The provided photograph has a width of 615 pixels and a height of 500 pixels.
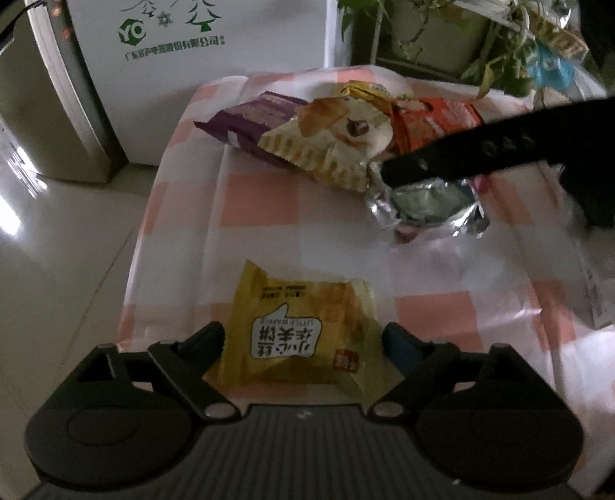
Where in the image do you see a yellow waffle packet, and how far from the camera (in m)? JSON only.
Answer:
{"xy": [304, 339], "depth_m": 0.132}

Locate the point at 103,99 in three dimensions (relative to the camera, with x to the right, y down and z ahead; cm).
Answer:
(-45.1, -35.9, 44.9)

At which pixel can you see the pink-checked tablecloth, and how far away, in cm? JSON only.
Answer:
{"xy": [261, 200], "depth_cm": 20.5}

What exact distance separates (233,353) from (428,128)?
22.3 centimetres

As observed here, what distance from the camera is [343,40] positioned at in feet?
1.298

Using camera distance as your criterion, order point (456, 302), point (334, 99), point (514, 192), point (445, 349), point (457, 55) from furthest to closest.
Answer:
point (457, 55)
point (514, 192)
point (334, 99)
point (456, 302)
point (445, 349)

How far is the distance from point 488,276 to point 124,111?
2.276ft

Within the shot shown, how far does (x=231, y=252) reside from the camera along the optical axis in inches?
7.17

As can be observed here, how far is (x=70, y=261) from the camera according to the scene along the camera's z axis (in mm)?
521

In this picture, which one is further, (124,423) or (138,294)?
(138,294)

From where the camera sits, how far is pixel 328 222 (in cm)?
19.5

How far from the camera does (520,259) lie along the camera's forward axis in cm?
18.2

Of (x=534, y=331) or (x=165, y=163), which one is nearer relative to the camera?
(x=534, y=331)

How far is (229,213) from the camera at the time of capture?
0.655 ft

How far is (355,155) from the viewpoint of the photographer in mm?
168

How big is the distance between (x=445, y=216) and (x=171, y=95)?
0.507 m

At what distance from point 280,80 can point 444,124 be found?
0.206 m

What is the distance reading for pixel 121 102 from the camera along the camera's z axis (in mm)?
453

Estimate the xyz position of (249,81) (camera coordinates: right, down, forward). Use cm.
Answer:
(-7.5, -24.4, 33.4)
